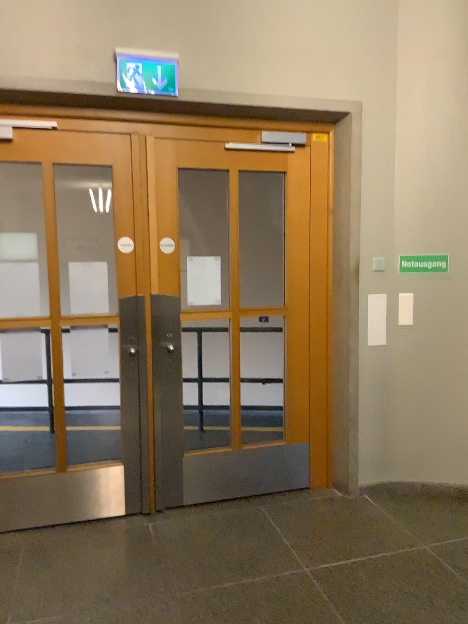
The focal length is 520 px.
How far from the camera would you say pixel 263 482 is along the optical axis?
3.36m

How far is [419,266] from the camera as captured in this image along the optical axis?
129 inches

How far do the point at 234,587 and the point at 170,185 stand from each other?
2.14 meters

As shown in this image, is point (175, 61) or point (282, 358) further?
point (282, 358)

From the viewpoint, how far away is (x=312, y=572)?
253 centimetres

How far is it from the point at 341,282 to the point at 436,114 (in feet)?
3.86

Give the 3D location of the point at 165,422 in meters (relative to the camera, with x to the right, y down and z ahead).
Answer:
(-0.41, 0.71, 3.15)

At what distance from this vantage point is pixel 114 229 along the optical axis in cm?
297

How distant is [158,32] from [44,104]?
728 mm

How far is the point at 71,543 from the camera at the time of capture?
2844 mm

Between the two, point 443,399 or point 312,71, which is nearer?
point 312,71

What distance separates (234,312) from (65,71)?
1.61 metres

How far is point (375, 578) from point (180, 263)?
1.95 meters

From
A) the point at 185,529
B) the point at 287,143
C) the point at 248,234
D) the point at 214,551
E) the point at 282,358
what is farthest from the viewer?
the point at 248,234

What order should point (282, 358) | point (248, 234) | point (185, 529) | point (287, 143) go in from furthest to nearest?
point (248, 234), point (282, 358), point (287, 143), point (185, 529)

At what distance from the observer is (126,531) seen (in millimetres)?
2959

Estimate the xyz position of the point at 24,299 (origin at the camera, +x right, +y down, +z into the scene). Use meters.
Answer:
(-1.17, -0.03, 2.91)

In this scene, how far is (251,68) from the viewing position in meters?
2.94

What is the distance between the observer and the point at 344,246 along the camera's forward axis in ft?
10.5

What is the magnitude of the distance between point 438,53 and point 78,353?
9.20ft

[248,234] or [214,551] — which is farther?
[248,234]

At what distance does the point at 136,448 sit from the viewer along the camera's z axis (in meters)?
3.11

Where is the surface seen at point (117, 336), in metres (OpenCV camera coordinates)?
(-0.68, 0.18, 3.03)
